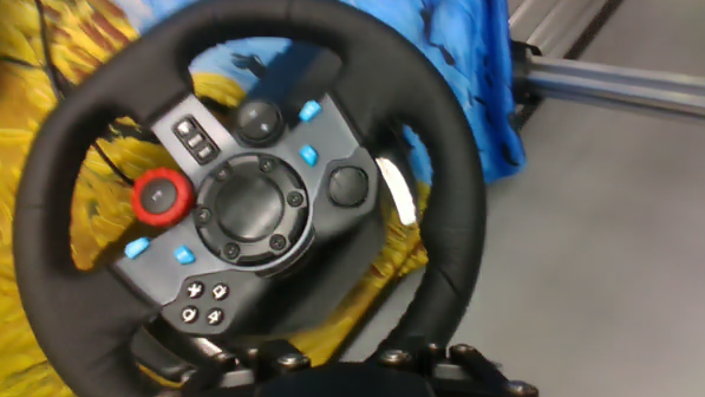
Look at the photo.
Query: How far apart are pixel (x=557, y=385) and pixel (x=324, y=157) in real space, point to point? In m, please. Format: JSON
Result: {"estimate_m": 0.460}
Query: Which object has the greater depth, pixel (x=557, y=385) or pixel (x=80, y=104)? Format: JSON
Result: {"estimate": "pixel (x=557, y=385)"}
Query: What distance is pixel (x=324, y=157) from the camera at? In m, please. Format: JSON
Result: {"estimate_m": 0.325}
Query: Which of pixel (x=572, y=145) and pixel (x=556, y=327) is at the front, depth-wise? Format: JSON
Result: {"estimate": "pixel (x=556, y=327)"}
